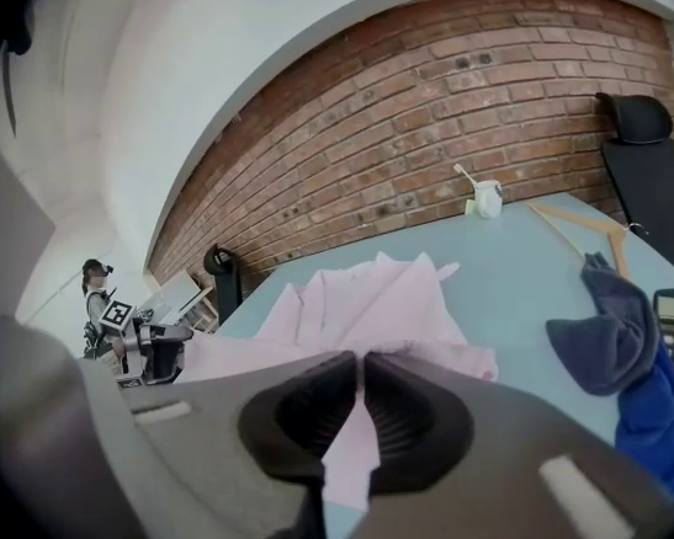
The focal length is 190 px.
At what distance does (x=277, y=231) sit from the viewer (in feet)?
2.799

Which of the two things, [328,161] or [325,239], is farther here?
[325,239]

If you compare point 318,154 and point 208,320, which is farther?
point 208,320

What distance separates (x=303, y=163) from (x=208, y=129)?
42.7cm

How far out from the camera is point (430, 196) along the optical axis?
51.3 cm

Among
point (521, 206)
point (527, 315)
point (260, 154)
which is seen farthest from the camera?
point (260, 154)

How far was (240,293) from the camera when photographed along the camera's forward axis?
880 millimetres

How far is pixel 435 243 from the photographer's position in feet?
1.434

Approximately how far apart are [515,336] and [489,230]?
30.7cm

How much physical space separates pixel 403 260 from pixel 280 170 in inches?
22.90

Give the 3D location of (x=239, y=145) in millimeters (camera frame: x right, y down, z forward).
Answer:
(-432, -520, 671)

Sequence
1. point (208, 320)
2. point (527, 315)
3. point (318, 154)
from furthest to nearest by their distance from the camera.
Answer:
point (208, 320)
point (318, 154)
point (527, 315)

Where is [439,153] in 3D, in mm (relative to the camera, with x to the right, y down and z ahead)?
(291, -342, 433)

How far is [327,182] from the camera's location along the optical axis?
62.8cm

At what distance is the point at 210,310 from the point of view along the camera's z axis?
4.991 feet

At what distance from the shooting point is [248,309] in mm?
657

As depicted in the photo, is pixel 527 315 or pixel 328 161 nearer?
pixel 527 315

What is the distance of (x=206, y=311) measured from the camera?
4.919ft

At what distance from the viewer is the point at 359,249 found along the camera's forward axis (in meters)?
0.639

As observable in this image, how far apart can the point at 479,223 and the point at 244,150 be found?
91.5 centimetres

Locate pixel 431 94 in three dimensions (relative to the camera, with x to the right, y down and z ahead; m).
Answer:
(0.247, -0.488, 0.347)

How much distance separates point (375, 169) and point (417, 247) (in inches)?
11.49

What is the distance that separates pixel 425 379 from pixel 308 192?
2.351ft
